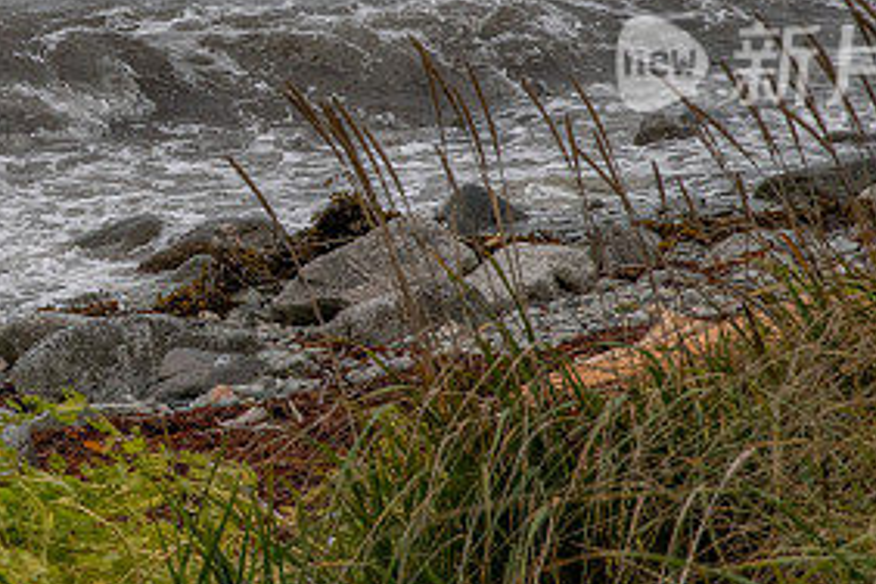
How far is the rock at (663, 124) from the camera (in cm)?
2081.2
